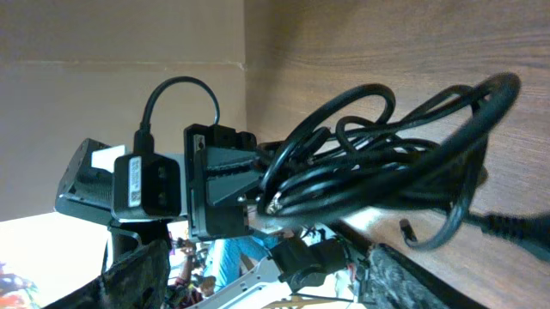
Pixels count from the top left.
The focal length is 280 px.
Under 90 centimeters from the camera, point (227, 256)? no
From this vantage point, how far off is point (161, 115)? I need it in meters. That's 0.868 meters.
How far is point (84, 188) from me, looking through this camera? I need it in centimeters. Depth: 23.8 centimeters.
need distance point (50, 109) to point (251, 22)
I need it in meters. Roughly 0.605 meters in a straight line.
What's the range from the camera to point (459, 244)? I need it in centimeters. Point (459, 244) sits about 37.1 centimeters away.
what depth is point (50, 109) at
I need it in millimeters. Roughly 728 millimeters.
